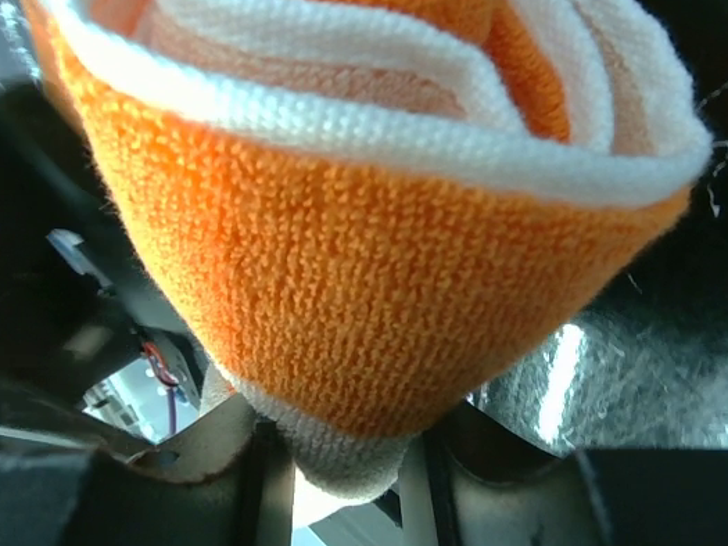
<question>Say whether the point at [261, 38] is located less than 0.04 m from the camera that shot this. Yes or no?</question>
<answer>No</answer>
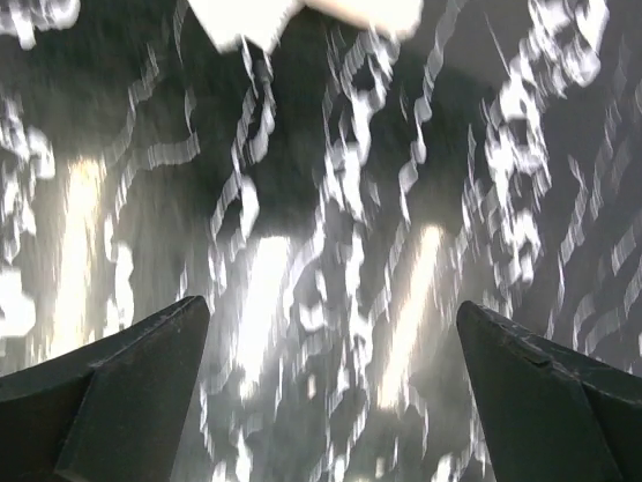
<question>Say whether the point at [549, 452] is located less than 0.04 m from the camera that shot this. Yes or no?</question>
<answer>No</answer>
